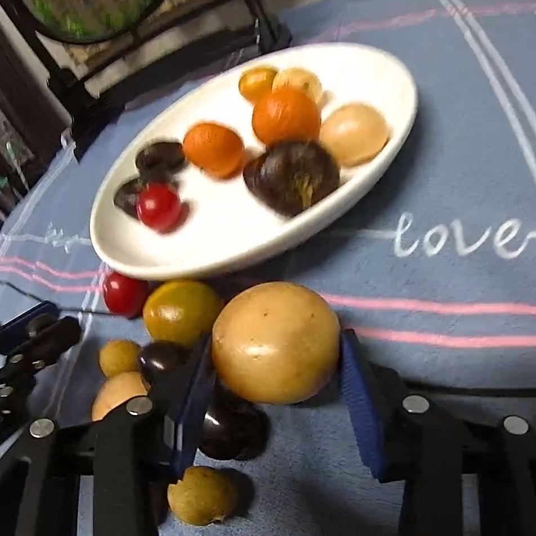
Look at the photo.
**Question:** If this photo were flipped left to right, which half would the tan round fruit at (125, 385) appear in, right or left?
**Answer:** Right.

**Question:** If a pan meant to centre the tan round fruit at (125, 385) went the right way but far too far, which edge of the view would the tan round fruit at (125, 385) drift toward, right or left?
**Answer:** Right.

